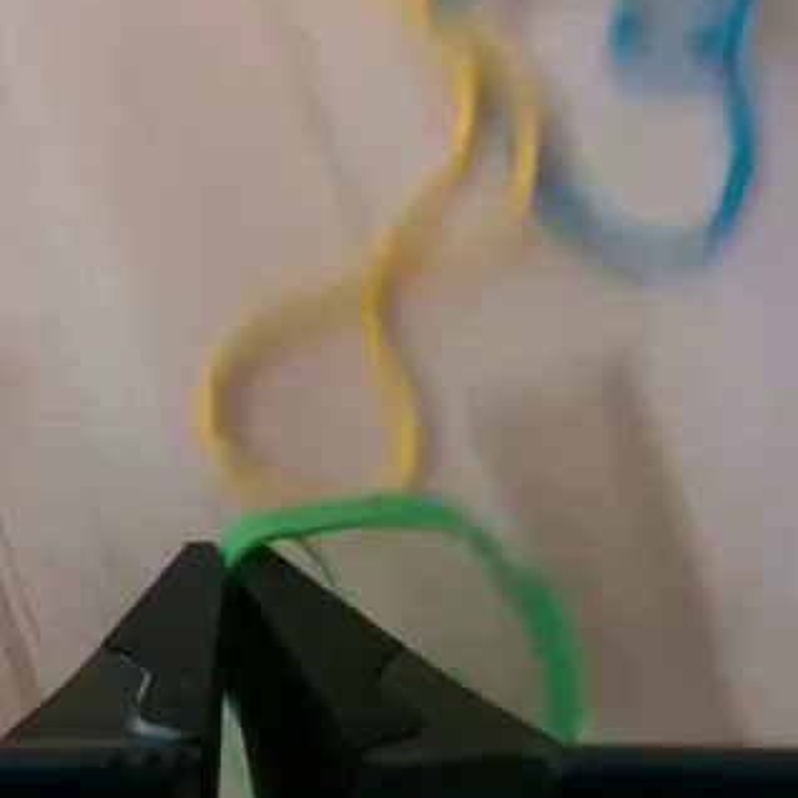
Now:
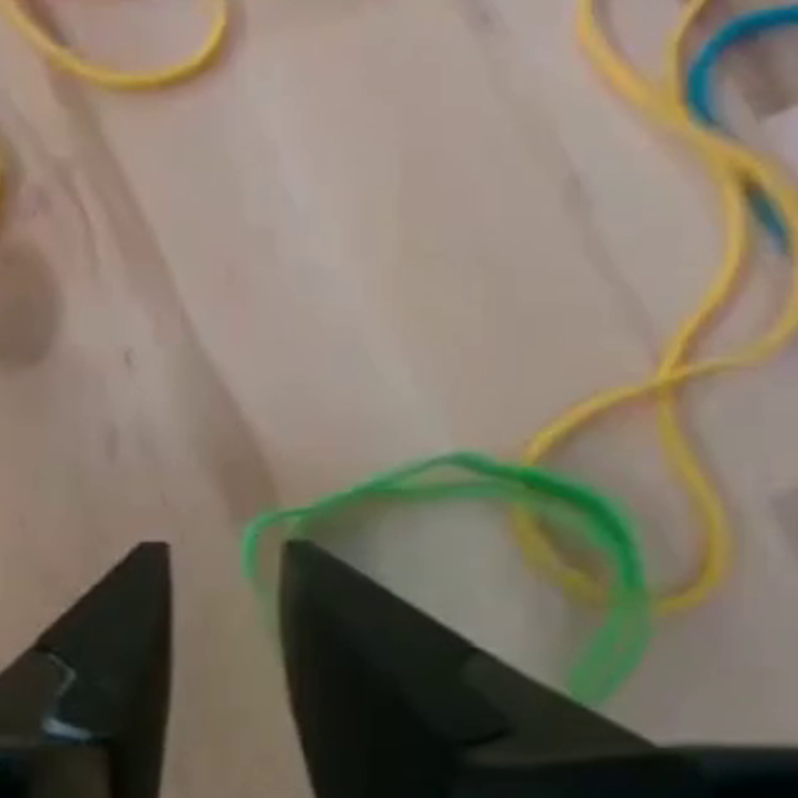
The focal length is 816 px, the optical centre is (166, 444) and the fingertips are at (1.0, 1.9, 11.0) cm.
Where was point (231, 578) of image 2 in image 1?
out of view
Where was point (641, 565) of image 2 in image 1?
[325, 474]
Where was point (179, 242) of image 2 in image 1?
out of view
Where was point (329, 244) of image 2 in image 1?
[39, 122]
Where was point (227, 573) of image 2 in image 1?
out of view
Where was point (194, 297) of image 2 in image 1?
out of view
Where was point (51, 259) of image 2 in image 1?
out of view
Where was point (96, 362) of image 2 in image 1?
out of view
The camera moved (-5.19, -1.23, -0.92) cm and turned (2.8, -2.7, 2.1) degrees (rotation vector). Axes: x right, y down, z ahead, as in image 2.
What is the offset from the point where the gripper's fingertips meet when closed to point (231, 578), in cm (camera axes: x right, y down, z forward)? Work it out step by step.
Match in image 1: out of view, so can't triangulate
Estimated depth ~ 15.0 cm
Right of the camera = (x - centre x) * depth / focal length = (231 - 166) * 15.0 / 816 = 1.2 cm
Down from the camera = (y - centre y) * depth / focal length = (578 - 444) * 15.0 / 816 = 2.5 cm
From the fingertips = (right, down, depth) - fingertips = (1.2, 2.5, 15.0) - (1.0, 1.9, 11.0) = (0.2, 0.6, 4.0) cm
Would the fingertips close on that exact spot? no
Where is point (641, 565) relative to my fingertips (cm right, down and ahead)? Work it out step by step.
Match in image 1: (325, 474)
Lens distortion: small
Without the rotation = (325, 474) rotated by (-2.8, 2.7, -2.1) degrees = (368, 508)
Shift in x = 368 - 641 = -273 px
Pixels from centre = 368 - 166 = 202 px
Depth = (focal length * move right - pixels from centre * move ahead) / shift = (816 * (-5.19) - 202 * (-0.92)) / (-273) = (-4235.04 - (-185.84)) / (-273) = -4049.2 / (-273) = 14.8 cm
Right of the camera = (x - centre x) * depth / focal length = (641 - 166) * 14.8 / 816 = 8.6 cm
Down from the camera = (y - centre y) * depth / focal length = (565 - 444) * 14.8 / 816 = 2.2 cm
From the fingertips = (right, down, depth) - fingertips = (8.6, 2.2, 14.8) - (1.0, 1.9, 11.0) = (7.6, 0.3, 3.8) cm
Would the fingertips close on that exact spot? no
